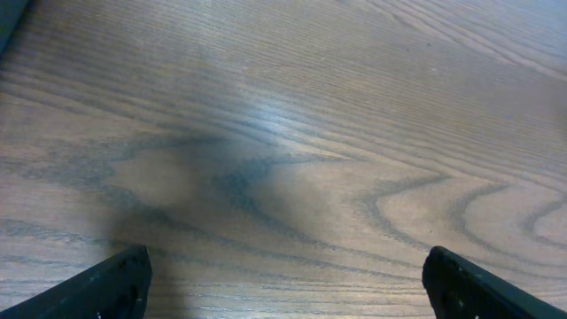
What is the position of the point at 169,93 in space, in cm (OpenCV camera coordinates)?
(-8.5, -4.9, 20.9)

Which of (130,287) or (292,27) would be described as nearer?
(130,287)

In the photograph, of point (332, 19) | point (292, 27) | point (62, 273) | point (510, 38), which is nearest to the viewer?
point (62, 273)

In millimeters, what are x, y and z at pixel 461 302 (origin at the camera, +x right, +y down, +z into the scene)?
(48, 39, 78)

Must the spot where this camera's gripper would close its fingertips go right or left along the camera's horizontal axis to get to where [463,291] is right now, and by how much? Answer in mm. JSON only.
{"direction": "right", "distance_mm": 48}

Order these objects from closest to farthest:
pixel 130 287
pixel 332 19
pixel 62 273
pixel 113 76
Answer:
1. pixel 130 287
2. pixel 62 273
3. pixel 113 76
4. pixel 332 19

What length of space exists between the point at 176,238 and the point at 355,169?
0.149 m

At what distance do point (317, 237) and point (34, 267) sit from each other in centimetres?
17.0

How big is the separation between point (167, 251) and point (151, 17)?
0.581 feet

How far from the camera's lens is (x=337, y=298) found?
0.673 feet

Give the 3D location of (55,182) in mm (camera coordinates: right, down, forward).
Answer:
(-136, 13, 168)

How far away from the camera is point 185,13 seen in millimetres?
234

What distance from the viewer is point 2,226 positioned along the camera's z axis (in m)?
0.154

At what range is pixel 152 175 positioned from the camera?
18.8 cm

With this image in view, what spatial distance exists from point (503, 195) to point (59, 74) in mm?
405

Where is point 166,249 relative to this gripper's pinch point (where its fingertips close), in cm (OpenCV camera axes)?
(-7.3, 2.1, 8.2)

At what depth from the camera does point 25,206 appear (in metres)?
0.159

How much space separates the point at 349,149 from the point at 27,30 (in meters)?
0.246

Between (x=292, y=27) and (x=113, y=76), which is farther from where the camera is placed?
(x=292, y=27)

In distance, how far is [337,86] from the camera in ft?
0.873

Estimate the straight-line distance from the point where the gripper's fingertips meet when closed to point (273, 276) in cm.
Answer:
10.9

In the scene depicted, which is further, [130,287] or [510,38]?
[510,38]

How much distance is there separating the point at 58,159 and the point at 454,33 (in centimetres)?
43.3

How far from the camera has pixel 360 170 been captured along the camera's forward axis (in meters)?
0.246

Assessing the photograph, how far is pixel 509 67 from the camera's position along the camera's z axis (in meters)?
0.384

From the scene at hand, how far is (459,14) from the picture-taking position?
0.382 metres

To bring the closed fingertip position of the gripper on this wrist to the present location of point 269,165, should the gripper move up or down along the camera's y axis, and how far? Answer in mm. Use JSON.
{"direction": "up", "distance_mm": 30}
